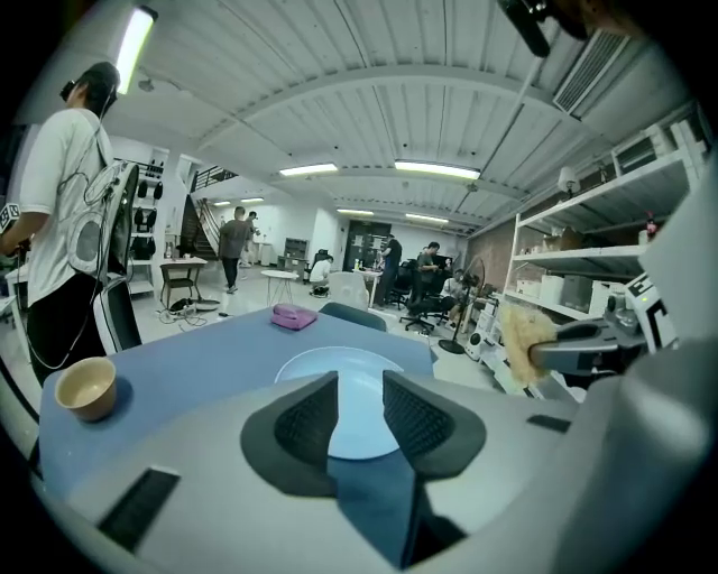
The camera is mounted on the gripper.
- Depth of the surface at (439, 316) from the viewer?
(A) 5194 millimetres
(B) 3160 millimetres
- B
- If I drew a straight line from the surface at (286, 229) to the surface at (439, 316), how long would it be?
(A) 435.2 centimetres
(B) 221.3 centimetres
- A
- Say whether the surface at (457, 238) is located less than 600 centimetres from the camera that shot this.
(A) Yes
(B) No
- A
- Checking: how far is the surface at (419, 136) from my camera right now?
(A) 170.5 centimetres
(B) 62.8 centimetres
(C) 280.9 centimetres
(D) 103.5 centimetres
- A
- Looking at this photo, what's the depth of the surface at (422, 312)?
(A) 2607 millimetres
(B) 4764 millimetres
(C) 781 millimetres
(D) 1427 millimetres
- A
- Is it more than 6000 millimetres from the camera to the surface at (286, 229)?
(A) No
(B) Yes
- A
